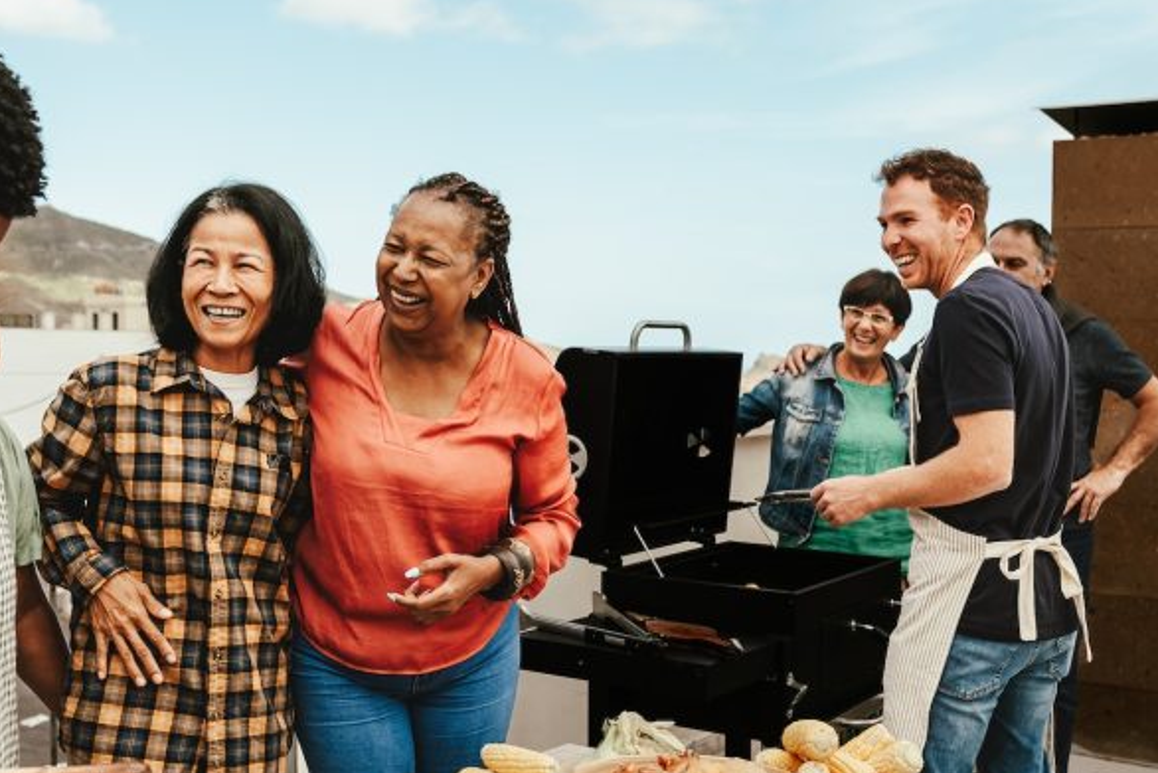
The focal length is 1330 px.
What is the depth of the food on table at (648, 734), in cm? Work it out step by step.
Edges: (597, 748), (686, 743)
Physical span ~ 14.7 cm
Span in the image = sqrt((686 - 597)**2 + (748 - 743)**2) = 89 px
Distance = focal length * physical span / span in the image = 1330 * 14.7 / 89 = 219.7 cm
